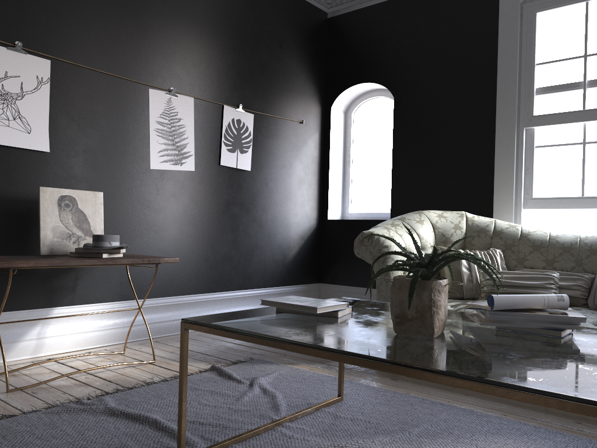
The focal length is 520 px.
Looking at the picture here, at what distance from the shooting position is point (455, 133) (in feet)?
16.7

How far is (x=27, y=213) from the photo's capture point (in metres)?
3.53

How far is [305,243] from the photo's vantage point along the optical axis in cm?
590

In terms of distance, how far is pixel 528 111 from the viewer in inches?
180

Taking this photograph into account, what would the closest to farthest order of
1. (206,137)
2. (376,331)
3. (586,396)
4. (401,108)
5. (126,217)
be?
(586,396) → (376,331) → (126,217) → (206,137) → (401,108)

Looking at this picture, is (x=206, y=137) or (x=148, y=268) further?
(x=206, y=137)

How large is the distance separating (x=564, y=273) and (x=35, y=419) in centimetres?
344

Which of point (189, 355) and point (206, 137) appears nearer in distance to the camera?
point (189, 355)

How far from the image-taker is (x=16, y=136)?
3443mm

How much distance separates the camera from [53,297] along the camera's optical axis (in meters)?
3.68

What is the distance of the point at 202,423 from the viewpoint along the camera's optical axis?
2.39 meters

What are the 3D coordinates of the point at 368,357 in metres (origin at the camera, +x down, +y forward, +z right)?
(0.34, 1.44, 0.19)

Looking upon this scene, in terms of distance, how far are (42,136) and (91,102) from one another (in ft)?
1.58

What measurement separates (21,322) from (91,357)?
0.52m

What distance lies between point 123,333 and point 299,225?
7.84 ft

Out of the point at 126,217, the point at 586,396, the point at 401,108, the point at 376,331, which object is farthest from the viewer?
the point at 401,108

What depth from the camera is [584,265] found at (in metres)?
3.73

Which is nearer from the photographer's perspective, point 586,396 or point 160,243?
point 586,396

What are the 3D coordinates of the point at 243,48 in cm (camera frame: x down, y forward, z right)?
(-182, 507, -54)

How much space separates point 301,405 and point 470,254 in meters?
1.36

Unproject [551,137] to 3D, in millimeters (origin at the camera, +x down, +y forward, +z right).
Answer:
(-846, 4514, 2212)

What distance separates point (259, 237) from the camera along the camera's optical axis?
5.31 meters

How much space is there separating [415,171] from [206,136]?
217cm
